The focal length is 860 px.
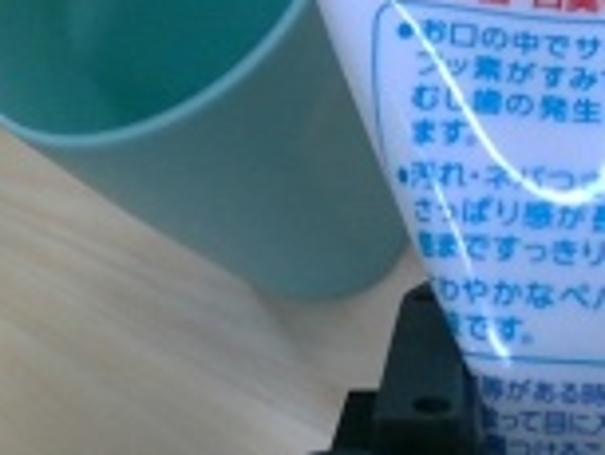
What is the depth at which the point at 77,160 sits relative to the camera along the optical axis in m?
0.187

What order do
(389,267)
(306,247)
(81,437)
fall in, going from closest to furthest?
(306,247) → (389,267) → (81,437)

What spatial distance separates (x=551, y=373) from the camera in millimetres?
77

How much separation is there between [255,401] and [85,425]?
0.183ft

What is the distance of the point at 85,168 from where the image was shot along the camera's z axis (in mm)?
188

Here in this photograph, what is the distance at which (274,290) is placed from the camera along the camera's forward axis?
0.252m

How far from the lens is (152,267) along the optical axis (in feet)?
0.957

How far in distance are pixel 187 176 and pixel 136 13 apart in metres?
0.072

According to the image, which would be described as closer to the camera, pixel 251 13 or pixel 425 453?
pixel 425 453

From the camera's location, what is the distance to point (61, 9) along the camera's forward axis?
0.228 meters

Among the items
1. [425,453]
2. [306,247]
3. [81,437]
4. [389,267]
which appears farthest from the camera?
[81,437]

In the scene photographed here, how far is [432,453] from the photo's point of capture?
72 mm

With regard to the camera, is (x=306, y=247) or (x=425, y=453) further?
(x=306, y=247)

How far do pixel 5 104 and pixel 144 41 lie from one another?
0.055m

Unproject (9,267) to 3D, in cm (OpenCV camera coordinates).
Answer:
(-9.6, 1.4, 31.8)

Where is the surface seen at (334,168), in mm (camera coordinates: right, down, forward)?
(8, -14, 204)

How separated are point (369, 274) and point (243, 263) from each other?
0.038m

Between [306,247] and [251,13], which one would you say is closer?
[306,247]

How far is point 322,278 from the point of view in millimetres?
242

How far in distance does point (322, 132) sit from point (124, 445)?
4.87 inches

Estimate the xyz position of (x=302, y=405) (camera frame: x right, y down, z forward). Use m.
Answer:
(0.001, 0.050, 0.246)

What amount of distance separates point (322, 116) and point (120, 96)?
73 mm

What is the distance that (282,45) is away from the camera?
171mm
